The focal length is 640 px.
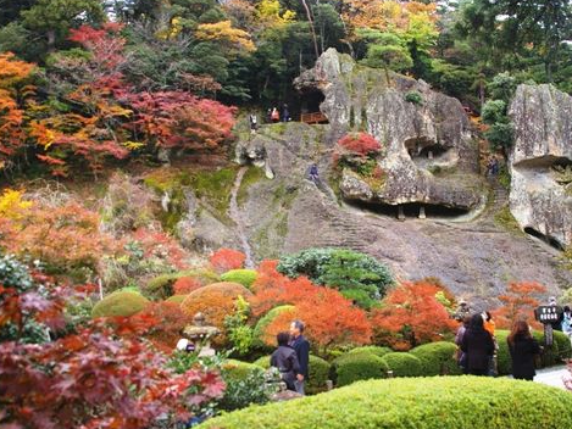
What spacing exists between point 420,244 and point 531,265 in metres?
4.07

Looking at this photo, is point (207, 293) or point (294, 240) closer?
point (207, 293)

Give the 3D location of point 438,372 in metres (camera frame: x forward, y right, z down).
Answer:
(11.22, 2.70, 2.80)

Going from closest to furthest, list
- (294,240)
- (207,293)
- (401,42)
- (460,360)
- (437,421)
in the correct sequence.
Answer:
(437,421) < (460,360) < (207,293) < (294,240) < (401,42)

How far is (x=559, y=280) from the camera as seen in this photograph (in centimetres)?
2171

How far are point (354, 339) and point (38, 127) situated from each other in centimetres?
1537

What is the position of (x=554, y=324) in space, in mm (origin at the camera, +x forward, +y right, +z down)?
(15353, 6581, 2711)

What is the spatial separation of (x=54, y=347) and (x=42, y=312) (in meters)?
0.19

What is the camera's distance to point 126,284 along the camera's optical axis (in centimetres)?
1694

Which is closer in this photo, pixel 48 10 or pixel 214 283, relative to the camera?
pixel 214 283

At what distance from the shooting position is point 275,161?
979 inches

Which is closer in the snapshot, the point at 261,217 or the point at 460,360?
the point at 460,360

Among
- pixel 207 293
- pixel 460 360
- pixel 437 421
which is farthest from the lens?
pixel 207 293

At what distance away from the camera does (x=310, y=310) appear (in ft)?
35.4

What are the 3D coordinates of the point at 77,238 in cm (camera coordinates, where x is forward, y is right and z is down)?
(1325, -422, 48)

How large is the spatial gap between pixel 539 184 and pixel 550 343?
13712mm

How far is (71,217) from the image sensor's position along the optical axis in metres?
15.4

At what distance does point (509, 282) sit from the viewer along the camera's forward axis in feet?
68.9

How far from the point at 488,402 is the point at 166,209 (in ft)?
61.5

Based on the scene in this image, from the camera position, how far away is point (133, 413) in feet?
10.1

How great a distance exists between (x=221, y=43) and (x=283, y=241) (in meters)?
10.9

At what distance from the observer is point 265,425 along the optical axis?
414 centimetres

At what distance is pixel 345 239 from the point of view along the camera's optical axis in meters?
21.2
